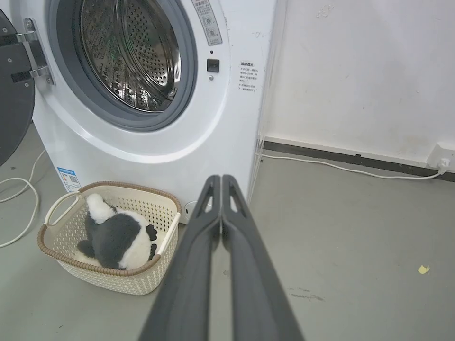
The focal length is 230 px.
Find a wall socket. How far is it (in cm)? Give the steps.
Location: (447, 154)
Edges: (443, 170), (450, 143)
Size in pixels = √((450 − 443)² + (170 − 143)²) = 28 px
True size ≈ 10.2 cm
Distance = focal length × true size ÷ size in pixels = 230 × 10.2 ÷ 28 = 83.8 cm
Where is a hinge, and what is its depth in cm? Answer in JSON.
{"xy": [30, 37], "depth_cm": 48.0}
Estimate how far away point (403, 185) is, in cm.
88.5
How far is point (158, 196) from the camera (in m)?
0.621
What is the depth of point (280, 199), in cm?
82.9
